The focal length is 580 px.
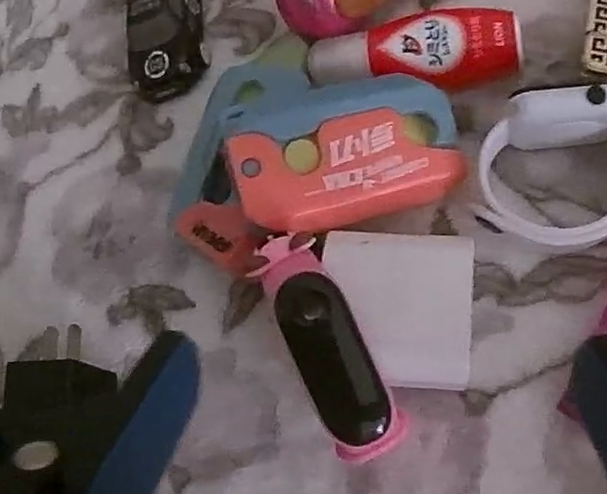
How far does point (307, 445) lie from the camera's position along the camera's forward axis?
175 millimetres

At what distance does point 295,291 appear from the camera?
13.8cm

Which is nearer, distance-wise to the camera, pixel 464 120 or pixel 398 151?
pixel 398 151

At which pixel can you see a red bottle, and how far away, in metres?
[435,50], 0.182 metres

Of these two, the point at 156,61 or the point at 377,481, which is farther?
the point at 156,61

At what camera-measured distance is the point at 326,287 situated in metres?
0.137

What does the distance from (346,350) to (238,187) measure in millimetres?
54

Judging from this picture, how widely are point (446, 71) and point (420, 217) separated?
0.050 metres

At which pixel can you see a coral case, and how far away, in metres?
[342,167], 0.163 metres

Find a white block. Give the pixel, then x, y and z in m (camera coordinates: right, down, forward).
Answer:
[402,309], at (0.026, 0.017, 0.150)

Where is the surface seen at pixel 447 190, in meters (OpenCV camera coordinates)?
(0.044, -0.017, 0.171)

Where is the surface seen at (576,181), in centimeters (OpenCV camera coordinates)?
(8.8, -2.0, 17.1)

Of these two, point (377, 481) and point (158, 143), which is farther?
point (158, 143)

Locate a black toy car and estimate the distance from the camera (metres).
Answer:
(168, 26), 0.222 metres

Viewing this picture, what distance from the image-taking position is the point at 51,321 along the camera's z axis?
0.221 metres

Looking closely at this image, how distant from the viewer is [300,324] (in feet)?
0.449

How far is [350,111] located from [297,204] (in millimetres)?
32

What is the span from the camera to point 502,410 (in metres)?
0.159

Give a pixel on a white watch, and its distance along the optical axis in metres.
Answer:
(567, 167), 0.173 metres

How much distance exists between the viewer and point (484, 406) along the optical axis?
0.162 m

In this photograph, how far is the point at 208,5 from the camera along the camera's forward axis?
24.6 centimetres

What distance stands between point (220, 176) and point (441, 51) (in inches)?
3.37

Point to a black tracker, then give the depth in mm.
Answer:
(333, 365), 135 mm
